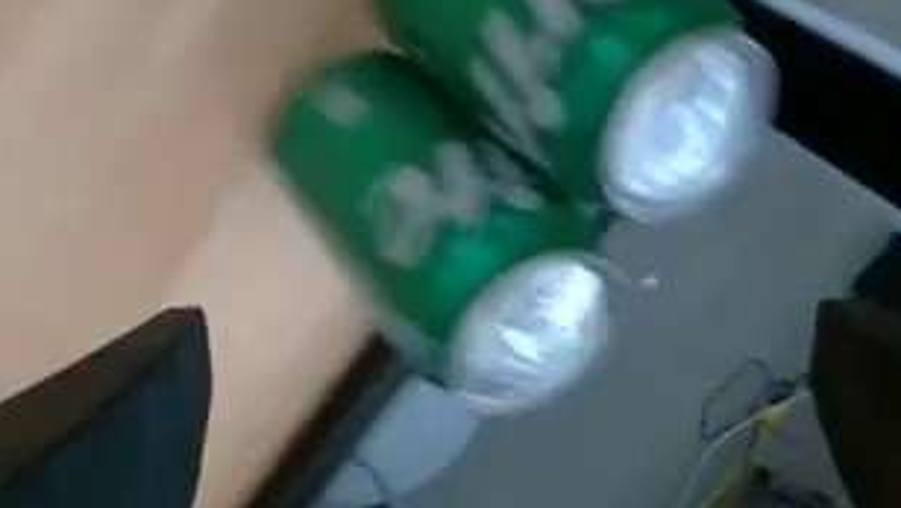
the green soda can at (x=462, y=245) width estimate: 5.6 centimeters
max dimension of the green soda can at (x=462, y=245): 13.1 centimeters
